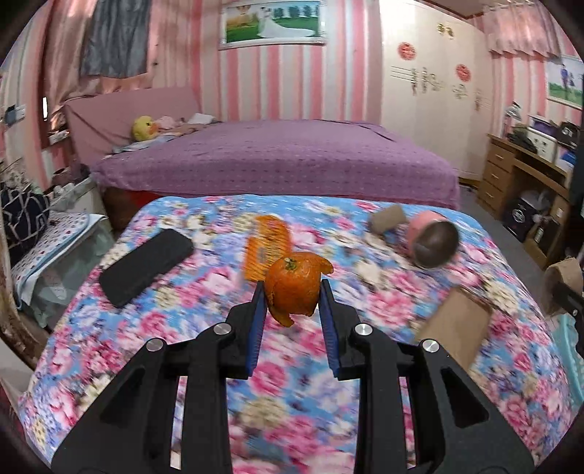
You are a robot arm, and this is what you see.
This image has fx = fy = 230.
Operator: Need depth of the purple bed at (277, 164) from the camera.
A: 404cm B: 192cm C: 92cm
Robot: C
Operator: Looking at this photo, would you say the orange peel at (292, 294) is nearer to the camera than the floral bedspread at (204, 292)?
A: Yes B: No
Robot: A
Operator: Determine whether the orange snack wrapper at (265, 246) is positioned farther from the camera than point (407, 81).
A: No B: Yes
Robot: A
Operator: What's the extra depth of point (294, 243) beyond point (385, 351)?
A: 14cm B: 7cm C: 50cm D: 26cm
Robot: D
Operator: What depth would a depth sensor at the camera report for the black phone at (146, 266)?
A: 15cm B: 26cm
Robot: B
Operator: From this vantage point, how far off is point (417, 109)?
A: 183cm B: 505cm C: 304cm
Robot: A
